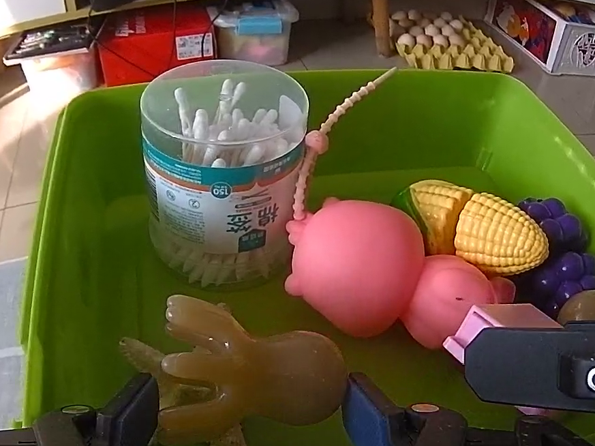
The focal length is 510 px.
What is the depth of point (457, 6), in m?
1.204
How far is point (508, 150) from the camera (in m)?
0.269
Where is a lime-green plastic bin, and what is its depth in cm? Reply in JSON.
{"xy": [472, 129], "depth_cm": 27.8}
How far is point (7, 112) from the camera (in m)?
0.952
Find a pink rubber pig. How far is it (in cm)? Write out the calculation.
Location: (450, 286)
Opposite edges: (438, 348), (475, 266)
Size in pixels = √((475 - 438)² + (348 - 266)²) = 90 px
Actual size ≈ 3.5 cm
Distance = focal length × actual size / size in pixels = 510 × 3.5 / 90 = 19.8 cm
